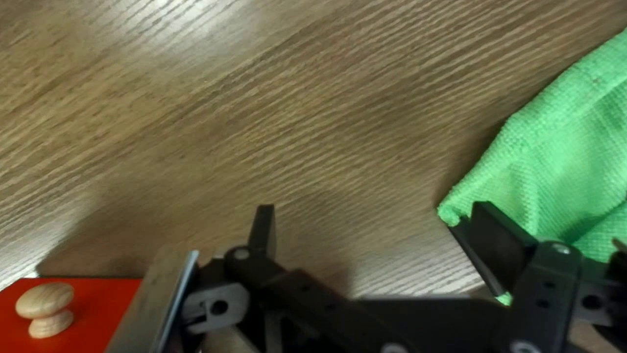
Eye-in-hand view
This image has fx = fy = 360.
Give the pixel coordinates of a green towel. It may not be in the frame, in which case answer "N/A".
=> column 558, row 166
